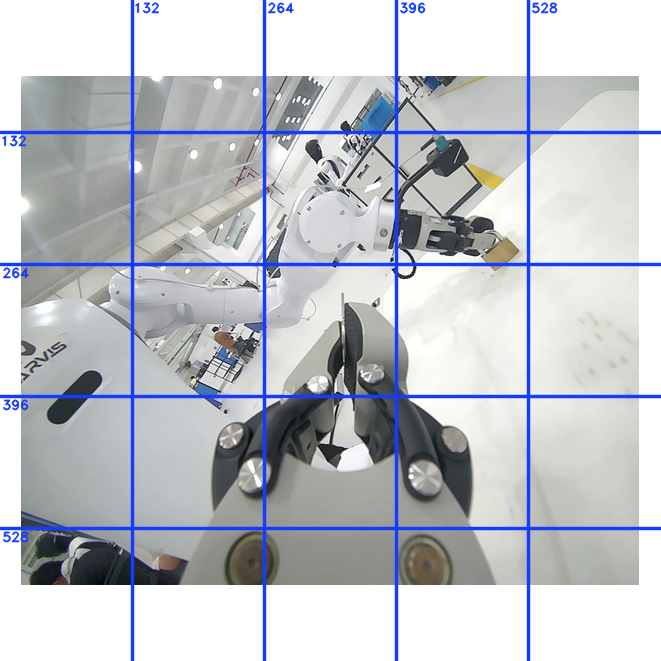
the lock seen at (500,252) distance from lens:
0.3 m
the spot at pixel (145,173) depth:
3.7 m
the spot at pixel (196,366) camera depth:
4.7 m
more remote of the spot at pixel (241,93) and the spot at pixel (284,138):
The spot at pixel (284,138)
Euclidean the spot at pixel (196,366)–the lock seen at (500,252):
5.5 m
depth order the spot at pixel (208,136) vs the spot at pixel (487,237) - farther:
The spot at pixel (208,136)
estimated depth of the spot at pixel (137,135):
3.1 m
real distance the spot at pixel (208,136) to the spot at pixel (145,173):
1.5 m
